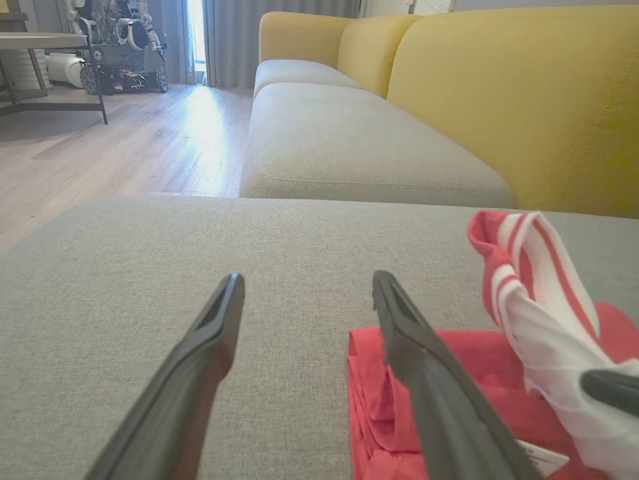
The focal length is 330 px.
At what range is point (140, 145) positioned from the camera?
64.56 inches

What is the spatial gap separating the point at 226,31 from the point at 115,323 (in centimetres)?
369.2

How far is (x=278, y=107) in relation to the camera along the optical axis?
0.996 metres

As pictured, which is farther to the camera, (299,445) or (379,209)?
(379,209)

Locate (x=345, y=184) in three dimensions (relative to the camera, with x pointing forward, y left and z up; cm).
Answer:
(60.9, -4.8, 10.3)

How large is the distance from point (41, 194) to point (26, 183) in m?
0.137

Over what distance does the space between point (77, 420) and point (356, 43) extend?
7.780 feet

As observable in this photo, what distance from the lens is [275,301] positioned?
25.6 centimetres

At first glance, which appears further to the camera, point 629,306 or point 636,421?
point 629,306

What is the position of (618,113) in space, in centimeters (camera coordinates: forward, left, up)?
(56.0, -51.0, 21.7)

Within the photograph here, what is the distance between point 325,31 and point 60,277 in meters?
2.745

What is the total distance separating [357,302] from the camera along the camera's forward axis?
26.2cm

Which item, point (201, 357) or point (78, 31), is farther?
point (78, 31)

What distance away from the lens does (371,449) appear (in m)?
0.167

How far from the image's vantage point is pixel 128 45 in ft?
8.831

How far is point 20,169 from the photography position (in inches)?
50.18

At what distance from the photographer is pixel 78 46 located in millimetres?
1685
